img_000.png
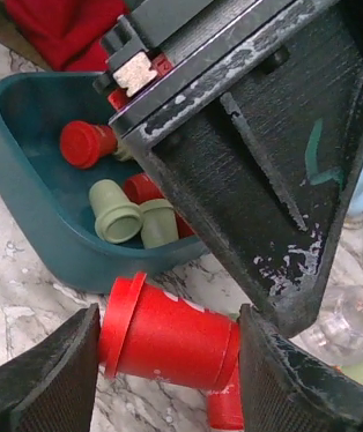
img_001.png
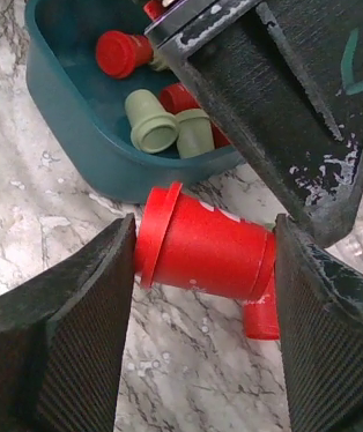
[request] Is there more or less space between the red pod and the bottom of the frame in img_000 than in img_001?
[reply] less
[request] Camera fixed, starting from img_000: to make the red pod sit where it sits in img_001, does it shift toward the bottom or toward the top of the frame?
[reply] toward the top
